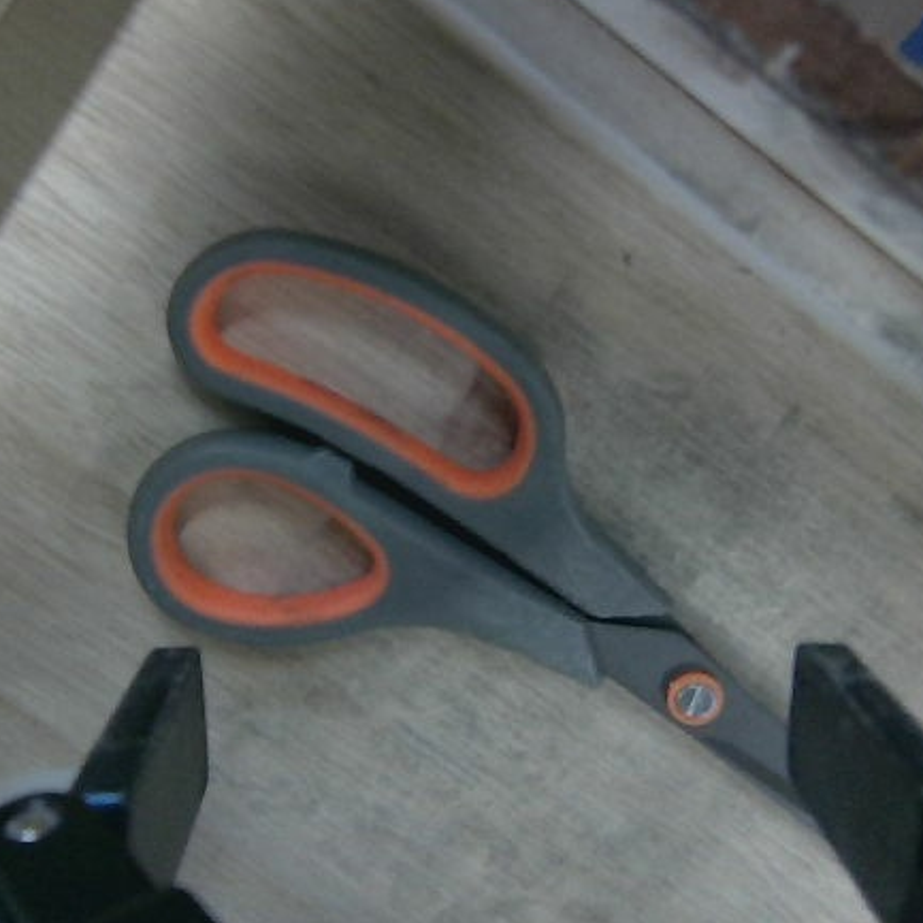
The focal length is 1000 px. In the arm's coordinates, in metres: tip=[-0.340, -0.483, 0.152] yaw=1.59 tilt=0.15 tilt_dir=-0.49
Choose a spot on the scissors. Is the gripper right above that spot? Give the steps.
Scissors: at (452, 546)
Going straight down, the gripper lands at: (500, 584)
Gap right in the image ~ -0.009 m
Gap up in the image ~ 0.007 m
Image right, in the arm's axes = (cos(yaw), sin(yaw)) = (cos(1.59), sin(1.59)) = (-0.019, 1.000)
Image up, in the arm's axes = (-sin(yaw), cos(yaw)) = (-1.000, -0.019)
Move = gap right * image right + gap up * image up = -0.009 * (-0.019, 1.000) + 0.007 * (-1.000, -0.019) = (-0.007, -0.009) m
Goal = tip + move = (-0.340, -0.483) + (-0.007, -0.009) = (-0.347, -0.492) m
Distance to move = sqrt((-0.007)**2 + (-0.009)**2) = 0.011 m
Lined up (within 0.02 m)? 0.011 < 0.02, so yes
